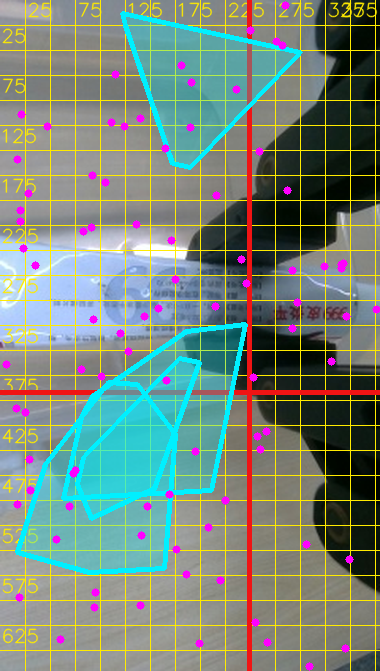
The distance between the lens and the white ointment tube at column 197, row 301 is 8.6 cm.
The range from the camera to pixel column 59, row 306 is 7.8 cm.
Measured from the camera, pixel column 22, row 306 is 7.7 cm away.
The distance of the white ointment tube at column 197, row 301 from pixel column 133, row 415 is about 13.1 cm.
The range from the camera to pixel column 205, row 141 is 22.3 cm.
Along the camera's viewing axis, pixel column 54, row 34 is 19.9 cm out.
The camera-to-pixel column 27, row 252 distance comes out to 7.7 cm.
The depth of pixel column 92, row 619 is 18.8 cm.
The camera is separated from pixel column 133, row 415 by 20.0 cm.
